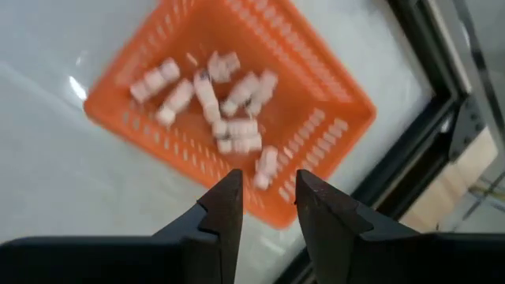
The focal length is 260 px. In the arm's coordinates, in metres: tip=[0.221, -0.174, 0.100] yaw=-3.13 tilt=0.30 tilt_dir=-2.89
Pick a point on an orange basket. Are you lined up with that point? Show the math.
Orange basket: at (236, 102)
Spot straight below the gripper: (228, 129)
Gap right in the image ≈ 0.005 m
Gap up in the image ≈ 0.021 m
Image right, in the arm's axes = (cos(yaw), sin(yaw)) = (cos(-3.13), sin(-3.13)) = (-1.000, -0.012)
Image up, in the arm's axes = (-sin(yaw), cos(yaw)) = (0.012, -1.000)
Move = gap right × image right + gap up × image up = 0.005 × (-1.000, -0.012) + 0.021 × (0.012, -1.000) = (-0.005, -0.021) m
Target = tip + move = (0.221, -0.174) + (-0.005, -0.021) = (0.216, -0.195) m
Distance to move = √((-0.005)² + (-0.021)²) = 0.022 m
Lined up (within 0.02 m)? 0.022 ≥ 0.02, so no
